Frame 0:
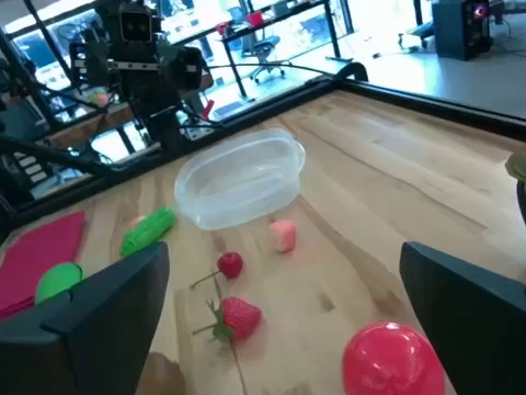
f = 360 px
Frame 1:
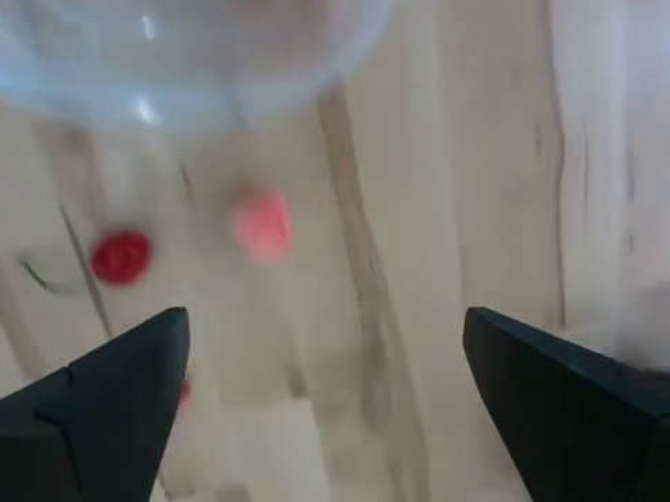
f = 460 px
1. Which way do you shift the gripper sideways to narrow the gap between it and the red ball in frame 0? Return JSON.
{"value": "right"}
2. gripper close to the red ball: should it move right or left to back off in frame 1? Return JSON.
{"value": "right"}
